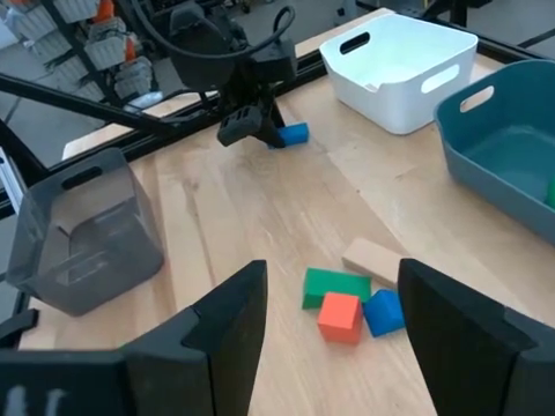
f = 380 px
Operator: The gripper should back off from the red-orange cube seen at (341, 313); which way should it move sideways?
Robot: left
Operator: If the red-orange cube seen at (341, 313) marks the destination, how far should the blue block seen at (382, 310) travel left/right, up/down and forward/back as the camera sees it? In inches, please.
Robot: 1.3 to the left, 0.0 down, 0.2 back
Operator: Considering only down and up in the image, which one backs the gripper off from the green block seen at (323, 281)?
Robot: up
